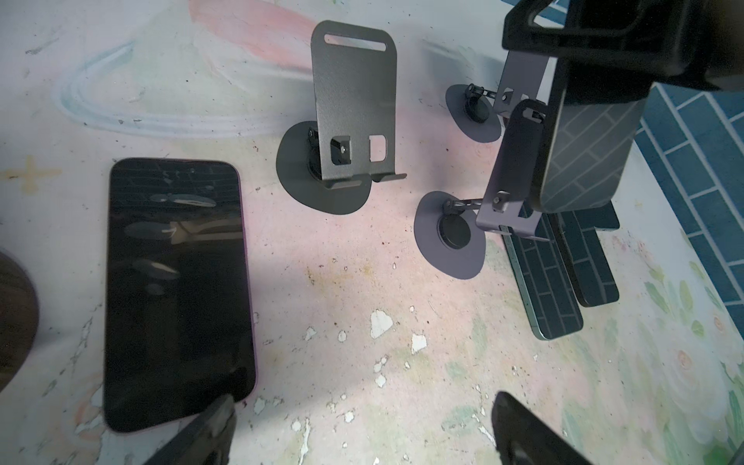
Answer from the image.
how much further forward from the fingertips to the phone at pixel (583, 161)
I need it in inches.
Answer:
2.5
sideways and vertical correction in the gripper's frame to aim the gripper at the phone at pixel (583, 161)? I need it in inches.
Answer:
right by 4.1, up by 2.7
